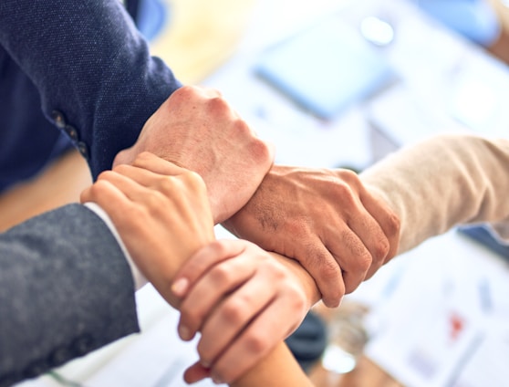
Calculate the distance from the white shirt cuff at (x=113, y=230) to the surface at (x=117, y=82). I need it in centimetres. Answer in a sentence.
They're about 20.7 cm apart.
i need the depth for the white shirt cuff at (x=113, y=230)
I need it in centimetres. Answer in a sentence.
It's roughly 67.6 cm from the lens.
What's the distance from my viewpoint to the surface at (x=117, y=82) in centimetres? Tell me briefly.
Close to 83.4 cm.
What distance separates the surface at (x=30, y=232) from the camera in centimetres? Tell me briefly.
Somewhere near 64.9 cm.
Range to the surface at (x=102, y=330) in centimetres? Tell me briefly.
Somewhere near 65.3 cm.
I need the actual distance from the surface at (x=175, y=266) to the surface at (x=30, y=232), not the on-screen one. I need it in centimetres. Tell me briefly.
About 11.1 cm.
